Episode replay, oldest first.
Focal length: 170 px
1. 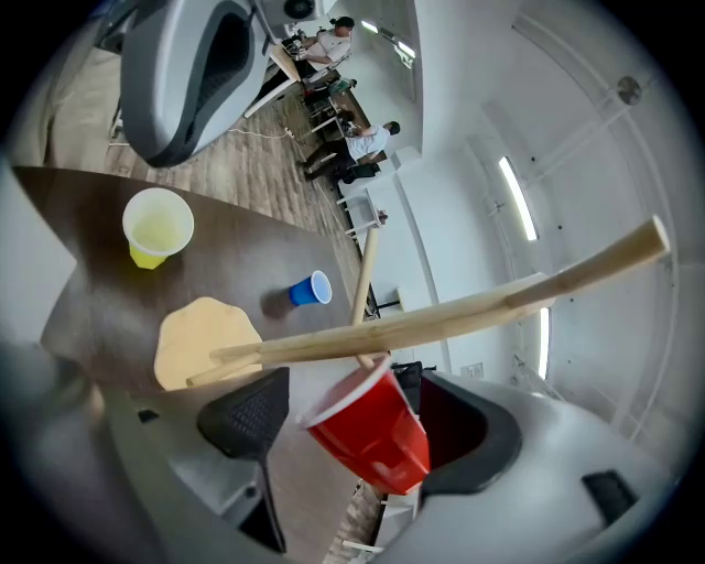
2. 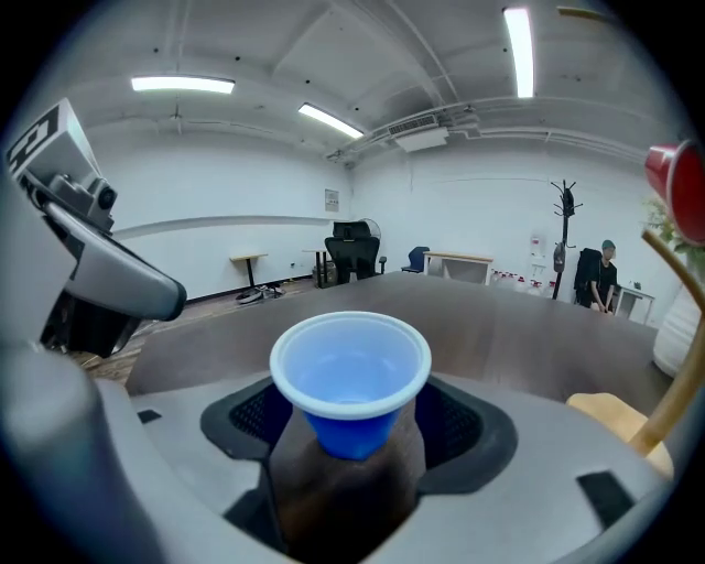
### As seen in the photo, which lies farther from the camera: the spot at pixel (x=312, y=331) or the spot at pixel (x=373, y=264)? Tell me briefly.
The spot at pixel (x=373, y=264) lies farther out.

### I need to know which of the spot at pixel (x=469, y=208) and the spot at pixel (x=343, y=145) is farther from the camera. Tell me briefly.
I think the spot at pixel (x=343, y=145).

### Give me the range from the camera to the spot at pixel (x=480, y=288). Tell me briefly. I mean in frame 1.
It's about 293 centimeters away.

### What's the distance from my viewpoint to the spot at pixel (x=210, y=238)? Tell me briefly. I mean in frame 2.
I'd estimate 230 centimeters.

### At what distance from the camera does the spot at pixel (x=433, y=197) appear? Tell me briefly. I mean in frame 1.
306 centimeters from the camera.

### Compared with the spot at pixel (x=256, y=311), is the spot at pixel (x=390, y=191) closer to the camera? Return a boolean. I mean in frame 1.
False

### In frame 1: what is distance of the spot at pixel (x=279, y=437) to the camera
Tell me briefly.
It's 22 centimeters away.

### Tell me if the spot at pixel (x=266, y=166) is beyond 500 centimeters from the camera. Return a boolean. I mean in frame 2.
False

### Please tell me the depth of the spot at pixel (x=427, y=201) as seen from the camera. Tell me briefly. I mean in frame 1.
Roughly 312 centimeters.

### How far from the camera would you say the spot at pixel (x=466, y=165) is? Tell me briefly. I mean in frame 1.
Approximately 267 centimeters.

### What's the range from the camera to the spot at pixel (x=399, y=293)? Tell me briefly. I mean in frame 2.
Looks like 41 centimeters.

